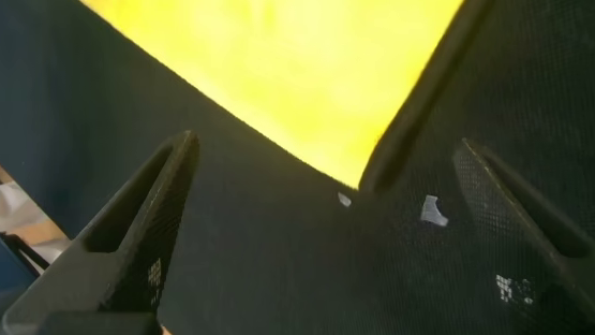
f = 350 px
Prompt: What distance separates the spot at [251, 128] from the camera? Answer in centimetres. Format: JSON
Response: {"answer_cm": 22.3}

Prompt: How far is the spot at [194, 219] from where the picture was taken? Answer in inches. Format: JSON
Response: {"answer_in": 10.2}

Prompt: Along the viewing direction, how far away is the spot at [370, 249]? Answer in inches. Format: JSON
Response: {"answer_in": 7.6}

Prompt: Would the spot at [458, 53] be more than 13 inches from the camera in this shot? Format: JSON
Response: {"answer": false}

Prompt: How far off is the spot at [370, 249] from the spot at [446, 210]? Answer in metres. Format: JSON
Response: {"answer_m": 0.046}

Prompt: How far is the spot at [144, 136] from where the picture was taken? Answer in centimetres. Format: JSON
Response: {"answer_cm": 27.5}

